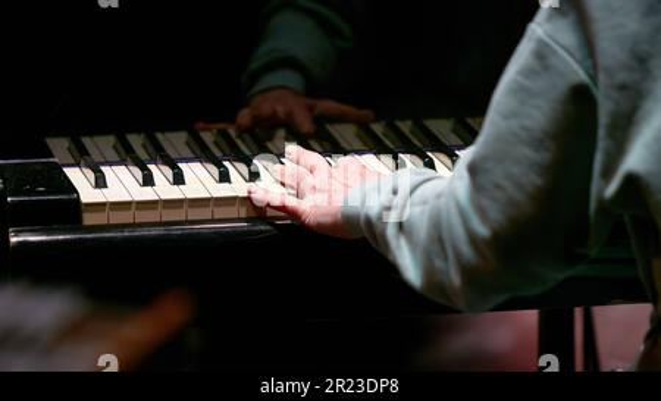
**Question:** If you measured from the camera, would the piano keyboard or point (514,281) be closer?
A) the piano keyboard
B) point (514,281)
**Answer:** B)

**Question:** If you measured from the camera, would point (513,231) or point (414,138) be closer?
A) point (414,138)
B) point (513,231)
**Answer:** B)

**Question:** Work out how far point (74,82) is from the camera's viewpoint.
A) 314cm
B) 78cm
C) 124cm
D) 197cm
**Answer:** D)

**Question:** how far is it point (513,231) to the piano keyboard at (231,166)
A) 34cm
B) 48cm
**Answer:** B)

